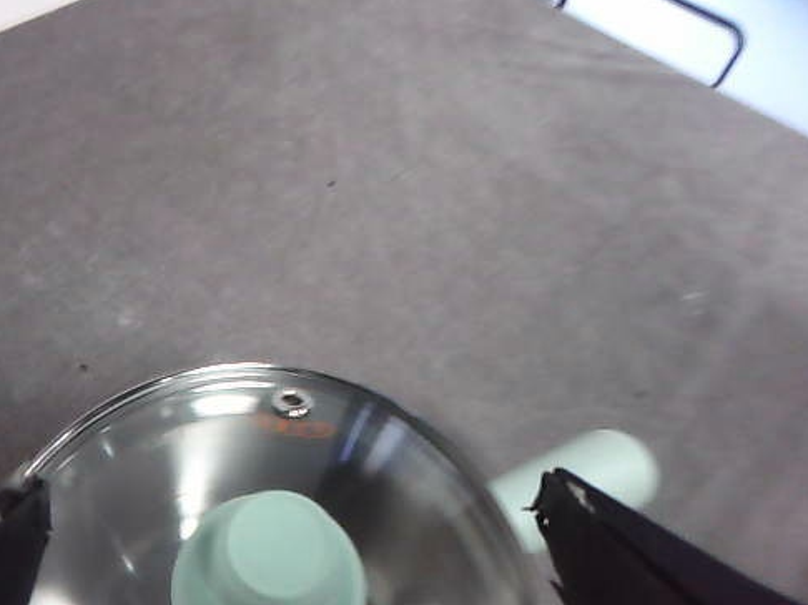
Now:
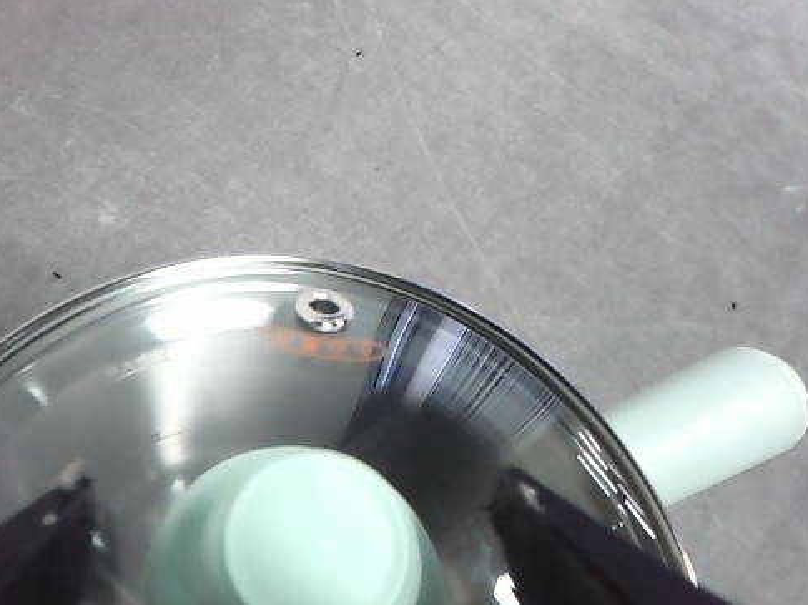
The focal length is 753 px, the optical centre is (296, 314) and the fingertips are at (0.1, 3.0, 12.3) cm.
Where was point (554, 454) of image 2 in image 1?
[449, 502]
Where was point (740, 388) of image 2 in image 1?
[600, 461]
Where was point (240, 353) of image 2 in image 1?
[234, 432]
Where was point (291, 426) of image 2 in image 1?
[268, 482]
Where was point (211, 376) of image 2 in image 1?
[214, 449]
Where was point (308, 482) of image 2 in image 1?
[277, 507]
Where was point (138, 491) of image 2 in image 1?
[165, 530]
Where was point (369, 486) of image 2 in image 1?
[312, 509]
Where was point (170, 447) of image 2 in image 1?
[186, 501]
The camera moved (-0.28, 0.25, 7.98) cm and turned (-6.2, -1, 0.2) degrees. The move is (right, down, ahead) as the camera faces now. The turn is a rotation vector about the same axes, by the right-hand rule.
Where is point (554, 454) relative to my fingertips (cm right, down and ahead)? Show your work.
In image 1: (449, 502)
Lens distortion: small
Without the rotation = (449, 502) rotated by (6.2, 1, -0.2) degrees = (460, 417)
Disparity in x = 460 − 554 = -94 px
Pixels from centre = 460 − 296 = 164 px
Depth = (focal length × move right − pixels from centre × move ahead) / disparity = (753 × (-0.28) − 164 × 7.98) / (-94) = (-210.84 − 1308.72) / (-94) = -1519.56 / (-94) = 16.2 cm
Right of the camera = (x − centre x) × depth / focal length = (554 − 296) × 16.2 / 753 = 5.6 cm
Down from the camera = (y − centre y) × depth / focal length = (454 − 314) × 16.2 / 753 = 3.0 cm
From the fingertips = (right, down, depth) − fingertips = (5.6, 3.0, 16.2) − (0.1, 3.0, 12.3) = (5.5, 0.0, 3.9) cm
Is that point where the fingertips would close? no
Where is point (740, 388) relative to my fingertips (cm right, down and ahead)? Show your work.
In image 1: (600, 461)
Lens distortion: small
Without the rotation = (600, 461) rotated by (6.2, 1, -0.2) degrees = (611, 378)
Disparity in x = 611 − 740 = -129 px
Pixels from centre = 611 − 296 = 315 px
Depth = (focal length × move right − pixels from centre × move ahead) / disparity = (753 × (-0.28) − 315 × 7.98) / (-129) = (-210.84 − 2513.7) / (-129) = -2724.54 / (-129) = 21.1 cm
Right of the camera ≈ 12.3 cm
Down from the camera ≈ 2.0 cm
From the fingertips = (right, down, depth) − fingertips = (12.3, 2.0, 21.1) − (0.1, 3.0, 12.3) = (12.2, -1.0, 8.8) cm
Is that point where the fingertips would close? no
